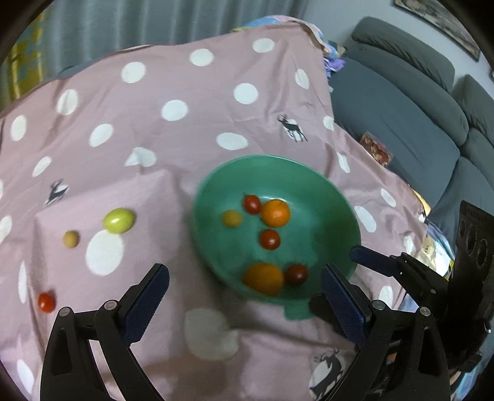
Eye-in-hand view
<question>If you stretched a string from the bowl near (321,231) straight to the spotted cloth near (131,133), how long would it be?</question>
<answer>My estimate is 44.9 centimeters.</answer>
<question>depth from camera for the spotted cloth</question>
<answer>About 36.0 centimeters.</answer>
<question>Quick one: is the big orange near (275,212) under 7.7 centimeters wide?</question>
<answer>Yep.</answer>
